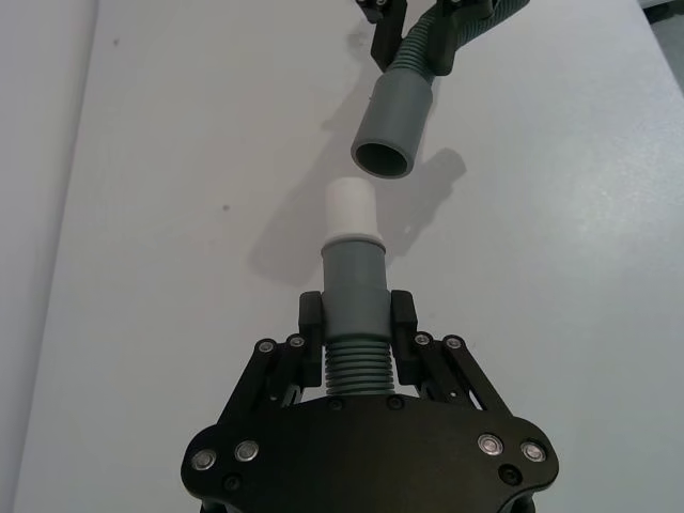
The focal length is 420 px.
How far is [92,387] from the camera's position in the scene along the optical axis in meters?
0.257

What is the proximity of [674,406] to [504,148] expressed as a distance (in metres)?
0.187

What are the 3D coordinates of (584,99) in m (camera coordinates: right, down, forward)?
(0.184, -0.120, 0.315)

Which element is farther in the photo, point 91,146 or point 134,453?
point 91,146

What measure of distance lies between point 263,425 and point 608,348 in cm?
20.9

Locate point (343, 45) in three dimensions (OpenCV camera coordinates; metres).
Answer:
(0.002, -0.196, 0.384)

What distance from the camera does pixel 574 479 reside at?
200mm

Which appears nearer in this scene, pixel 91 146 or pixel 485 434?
pixel 485 434

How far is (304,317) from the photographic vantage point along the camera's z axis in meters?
0.146

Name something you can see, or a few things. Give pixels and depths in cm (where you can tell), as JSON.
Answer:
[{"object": "wider cuff", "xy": [394, 127]}, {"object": "slimmer pipe", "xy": [353, 322], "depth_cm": 14.3}]

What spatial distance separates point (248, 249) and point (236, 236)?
0.015 metres

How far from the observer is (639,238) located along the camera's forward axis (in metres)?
0.255

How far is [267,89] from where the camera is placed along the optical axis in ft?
1.219

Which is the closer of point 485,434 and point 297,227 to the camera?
point 485,434

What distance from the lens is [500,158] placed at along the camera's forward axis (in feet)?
0.979

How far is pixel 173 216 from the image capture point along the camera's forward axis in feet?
1.033

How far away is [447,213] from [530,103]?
121 mm

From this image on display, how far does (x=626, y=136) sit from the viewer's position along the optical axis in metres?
0.293
